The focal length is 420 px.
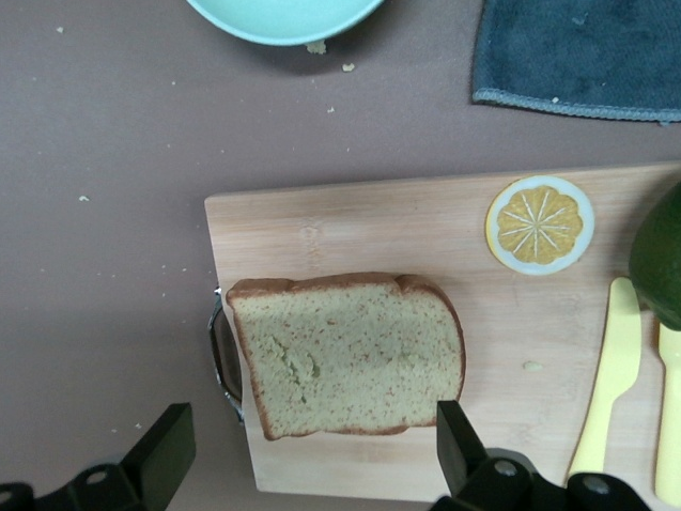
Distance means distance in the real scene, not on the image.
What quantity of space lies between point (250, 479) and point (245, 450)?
0.095 feet

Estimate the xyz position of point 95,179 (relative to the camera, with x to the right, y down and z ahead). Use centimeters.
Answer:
(-17.0, -5.3, 28.7)

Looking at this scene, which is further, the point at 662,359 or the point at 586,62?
the point at 662,359

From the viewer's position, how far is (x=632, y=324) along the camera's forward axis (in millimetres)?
243

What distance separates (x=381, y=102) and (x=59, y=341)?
31.1 centimetres

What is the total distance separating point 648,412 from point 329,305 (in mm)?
213

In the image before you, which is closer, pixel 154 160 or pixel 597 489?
pixel 597 489

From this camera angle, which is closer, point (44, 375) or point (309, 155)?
point (309, 155)

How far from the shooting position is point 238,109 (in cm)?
25.8

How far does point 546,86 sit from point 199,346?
286mm

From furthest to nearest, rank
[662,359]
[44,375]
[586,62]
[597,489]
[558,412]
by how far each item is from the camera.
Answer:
[44,375] → [558,412] → [662,359] → [586,62] → [597,489]

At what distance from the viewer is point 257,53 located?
247mm

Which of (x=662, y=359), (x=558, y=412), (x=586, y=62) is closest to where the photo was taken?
(x=586, y=62)

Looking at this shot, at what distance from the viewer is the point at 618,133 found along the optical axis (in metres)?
0.226

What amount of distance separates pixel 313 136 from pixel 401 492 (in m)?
0.265

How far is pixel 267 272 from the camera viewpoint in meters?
0.277

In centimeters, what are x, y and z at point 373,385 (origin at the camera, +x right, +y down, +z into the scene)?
(2.2, 8.5, 27.0)

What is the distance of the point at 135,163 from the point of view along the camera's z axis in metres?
0.279

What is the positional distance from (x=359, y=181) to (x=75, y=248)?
218mm

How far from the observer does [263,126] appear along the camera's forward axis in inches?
10.16

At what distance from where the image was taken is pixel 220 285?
0.936 feet

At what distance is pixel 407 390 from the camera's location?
26.7 centimetres

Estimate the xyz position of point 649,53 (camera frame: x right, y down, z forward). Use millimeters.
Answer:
(159, -104, 210)
